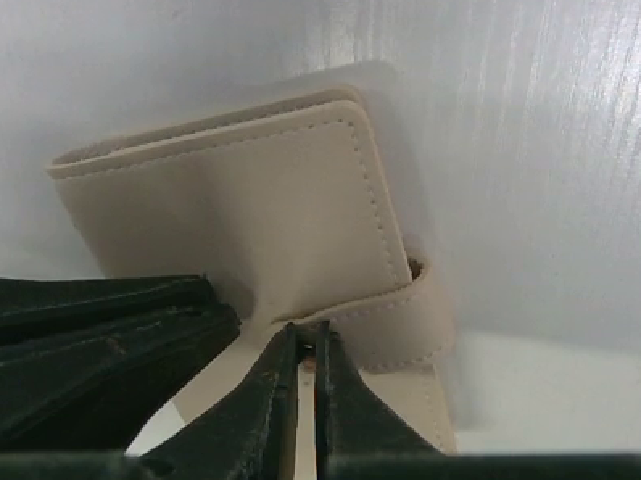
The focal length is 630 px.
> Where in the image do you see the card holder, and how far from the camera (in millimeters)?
column 240, row 205, 137 mm
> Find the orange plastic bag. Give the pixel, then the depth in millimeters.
No orange plastic bag in view, so I can't say.
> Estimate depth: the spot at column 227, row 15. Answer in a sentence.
The camera is 128 mm from the spot at column 227, row 15.
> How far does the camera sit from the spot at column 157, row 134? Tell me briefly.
Estimated at 144 mm.
